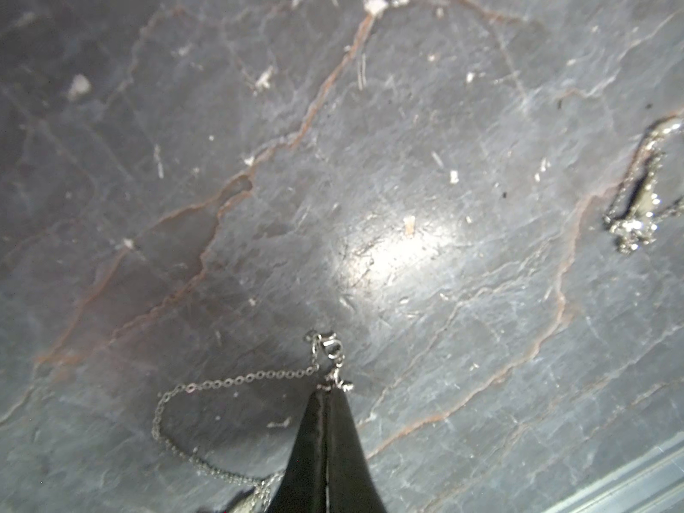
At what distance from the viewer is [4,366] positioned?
71 millimetres

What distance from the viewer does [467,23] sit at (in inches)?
3.03

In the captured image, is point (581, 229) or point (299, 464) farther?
point (581, 229)

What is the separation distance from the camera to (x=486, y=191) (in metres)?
0.09

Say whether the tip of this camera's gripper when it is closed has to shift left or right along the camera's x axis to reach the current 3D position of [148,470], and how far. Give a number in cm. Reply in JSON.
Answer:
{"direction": "left", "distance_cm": 5.6}

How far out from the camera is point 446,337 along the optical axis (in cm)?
10.4

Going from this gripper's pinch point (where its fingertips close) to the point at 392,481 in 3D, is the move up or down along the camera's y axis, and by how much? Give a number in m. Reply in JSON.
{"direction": "down", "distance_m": 0.036}

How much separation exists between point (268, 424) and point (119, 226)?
0.07m

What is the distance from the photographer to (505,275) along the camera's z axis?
4.06 inches

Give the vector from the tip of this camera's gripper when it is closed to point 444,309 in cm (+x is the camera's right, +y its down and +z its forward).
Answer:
(4.0, -3.1, 0.4)

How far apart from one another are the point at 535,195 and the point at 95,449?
156 millimetres

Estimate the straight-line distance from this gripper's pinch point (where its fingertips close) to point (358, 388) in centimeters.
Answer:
1.3

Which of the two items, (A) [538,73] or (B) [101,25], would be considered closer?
(B) [101,25]

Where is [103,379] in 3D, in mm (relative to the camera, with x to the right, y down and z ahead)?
(-68, 33, 78)

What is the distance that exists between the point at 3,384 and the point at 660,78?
21.2 cm

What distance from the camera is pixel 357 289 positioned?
9.0 cm

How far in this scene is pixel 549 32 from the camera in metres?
0.08

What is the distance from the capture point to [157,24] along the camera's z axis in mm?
60

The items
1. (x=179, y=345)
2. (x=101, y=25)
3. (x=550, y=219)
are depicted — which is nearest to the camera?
(x=101, y=25)

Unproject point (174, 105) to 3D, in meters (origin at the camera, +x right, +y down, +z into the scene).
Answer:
(-0.040, -0.033, 0.065)

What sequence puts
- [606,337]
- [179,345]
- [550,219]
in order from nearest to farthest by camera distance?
[179,345] < [550,219] < [606,337]

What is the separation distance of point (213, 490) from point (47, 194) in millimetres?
98

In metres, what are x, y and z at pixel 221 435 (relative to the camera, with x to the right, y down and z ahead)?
(-0.040, 0.055, 0.093)

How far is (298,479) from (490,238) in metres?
0.09

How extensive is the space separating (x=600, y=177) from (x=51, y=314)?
0.17 meters

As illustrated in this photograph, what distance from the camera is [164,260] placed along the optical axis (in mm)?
74

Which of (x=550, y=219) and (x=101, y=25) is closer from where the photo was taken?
(x=101, y=25)
